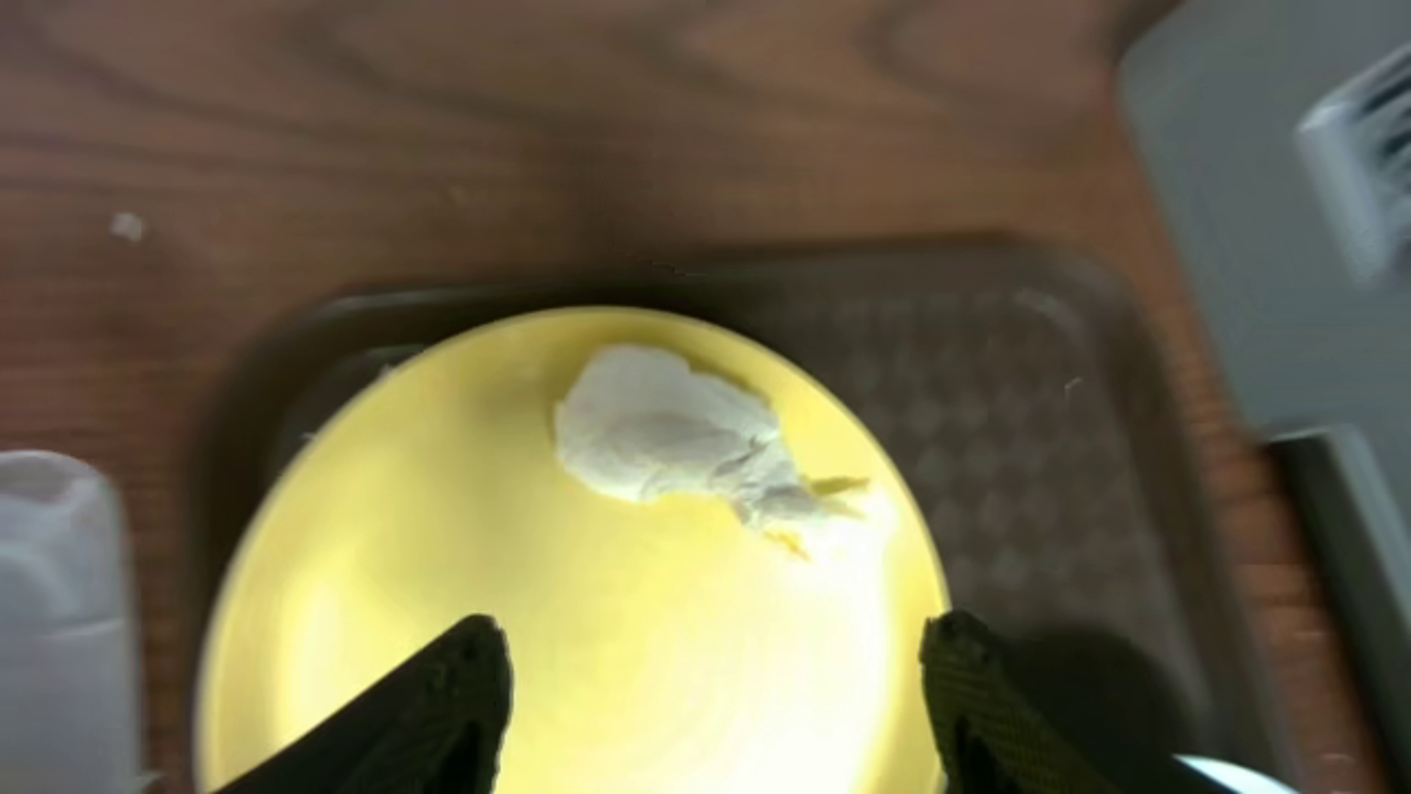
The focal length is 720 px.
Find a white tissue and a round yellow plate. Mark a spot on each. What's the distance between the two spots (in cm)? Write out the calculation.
White tissue: at (664, 431), depth: about 19.8 cm
Round yellow plate: at (713, 653), depth: about 20.5 cm
Offset across the image: about 6.6 cm
Depth offset = 20.5 - 19.8 = 0.7 cm
Straight-line distance = sqrt(offset across the image^2 + depth offset^2) = sqrt(6.6^2 + 0.7^2) = 6.6 cm
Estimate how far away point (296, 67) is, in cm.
22.9
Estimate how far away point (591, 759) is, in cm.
19.3
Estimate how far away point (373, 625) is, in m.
0.187
